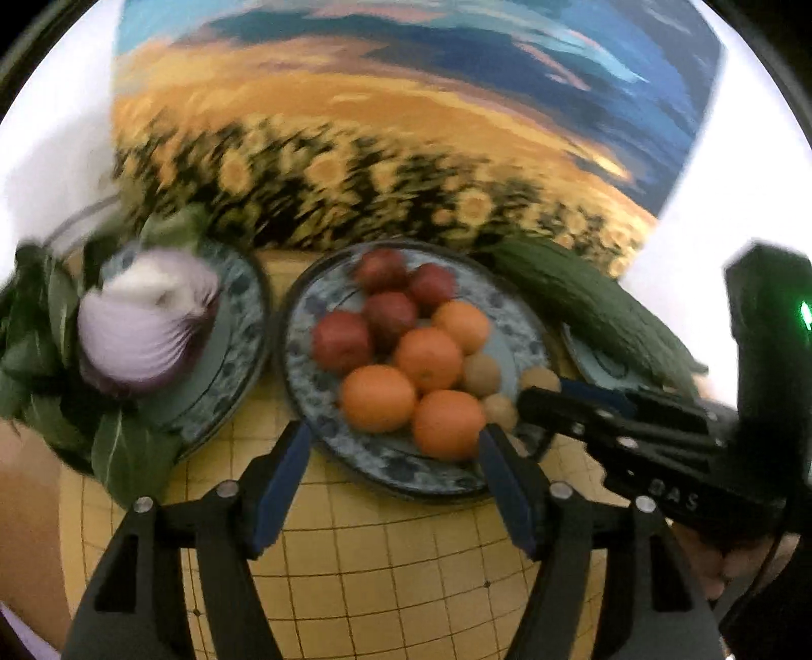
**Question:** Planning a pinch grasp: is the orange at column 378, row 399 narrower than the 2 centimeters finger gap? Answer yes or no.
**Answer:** no

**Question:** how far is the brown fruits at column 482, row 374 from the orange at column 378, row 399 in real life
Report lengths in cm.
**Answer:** 6.0 centimeters

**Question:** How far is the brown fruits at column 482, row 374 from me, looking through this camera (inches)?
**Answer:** 6.2 inches

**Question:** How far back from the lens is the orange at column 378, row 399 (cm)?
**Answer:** 13.0 centimeters

